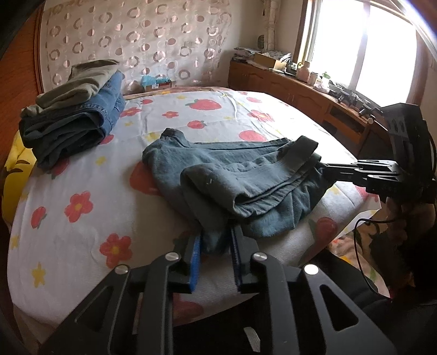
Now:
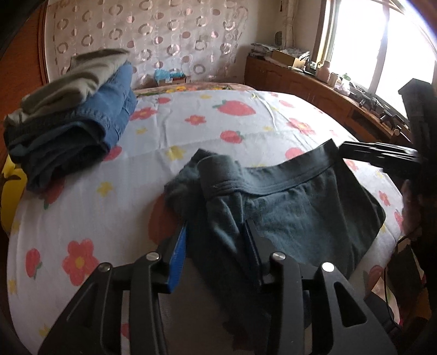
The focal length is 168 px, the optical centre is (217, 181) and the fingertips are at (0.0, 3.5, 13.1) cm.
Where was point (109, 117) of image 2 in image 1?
[106, 110]
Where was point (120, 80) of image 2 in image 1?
[113, 85]
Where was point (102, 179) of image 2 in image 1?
[99, 155]
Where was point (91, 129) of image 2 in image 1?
[94, 117]
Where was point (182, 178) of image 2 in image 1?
[154, 144]
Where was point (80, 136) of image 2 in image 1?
[85, 123]
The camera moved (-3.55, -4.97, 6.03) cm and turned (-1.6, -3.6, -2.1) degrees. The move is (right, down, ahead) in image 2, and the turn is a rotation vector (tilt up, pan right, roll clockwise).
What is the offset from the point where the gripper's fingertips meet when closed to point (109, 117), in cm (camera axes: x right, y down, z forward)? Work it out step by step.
In image 1: (106, 110)
Lens distortion: too large to triangulate
Depth by eye ≈ 13.8 cm
Right of the camera ≈ -11.1 cm
Down from the camera ≈ -6.6 cm
Offset = (right, down, depth) − fingertips = (-11.1, -6.6, 13.8) − (0.0, 3.5, 13.1) = (-11.1, -10.1, 0.7) cm
Is that point where the fingertips would close? no
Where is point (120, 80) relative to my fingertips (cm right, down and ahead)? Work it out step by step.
In image 1: (113, 85)
Lens distortion: too large to triangulate
Depth by eye ≈ 17.0 cm
Right of the camera ≈ -13.1 cm
Down from the camera ≈ -13.6 cm
Offset = (right, down, depth) − fingertips = (-13.1, -13.6, 17.0) − (0.0, 3.5, 13.1) = (-13.1, -17.1, 3.9) cm
Is that point where the fingertips would close? no
